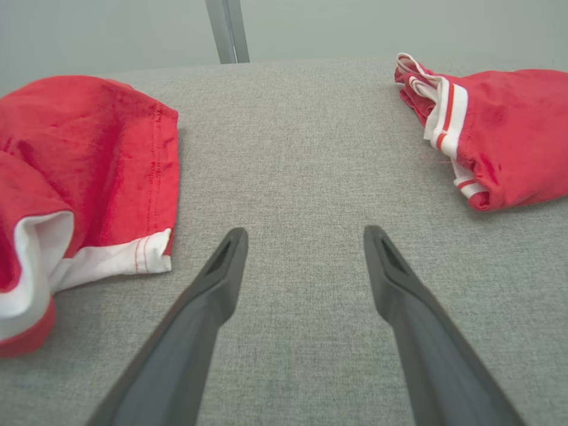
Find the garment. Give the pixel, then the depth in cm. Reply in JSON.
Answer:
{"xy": [64, 177], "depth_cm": 16.6}

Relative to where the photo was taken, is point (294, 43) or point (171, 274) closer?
point (171, 274)

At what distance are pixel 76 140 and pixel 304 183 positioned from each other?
0.472ft

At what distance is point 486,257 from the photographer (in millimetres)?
156

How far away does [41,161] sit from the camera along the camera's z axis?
16.2 centimetres

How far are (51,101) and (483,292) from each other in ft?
0.912

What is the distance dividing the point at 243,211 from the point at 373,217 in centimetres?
8.2

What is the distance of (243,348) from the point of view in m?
0.142

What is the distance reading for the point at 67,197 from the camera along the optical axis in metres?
0.165

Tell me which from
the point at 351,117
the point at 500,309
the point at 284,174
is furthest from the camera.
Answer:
the point at 351,117

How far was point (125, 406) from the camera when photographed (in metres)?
0.053

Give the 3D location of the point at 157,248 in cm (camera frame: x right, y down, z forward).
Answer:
(-7.2, 2.0, 16.8)

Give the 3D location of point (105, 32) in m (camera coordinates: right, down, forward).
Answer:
(-0.419, -0.424, 0.679)

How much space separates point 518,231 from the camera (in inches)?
6.47

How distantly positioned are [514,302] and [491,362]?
0.113 feet

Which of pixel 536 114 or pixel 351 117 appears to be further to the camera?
pixel 351 117

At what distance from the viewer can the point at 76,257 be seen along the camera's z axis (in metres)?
0.167

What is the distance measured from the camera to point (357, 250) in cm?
16.6
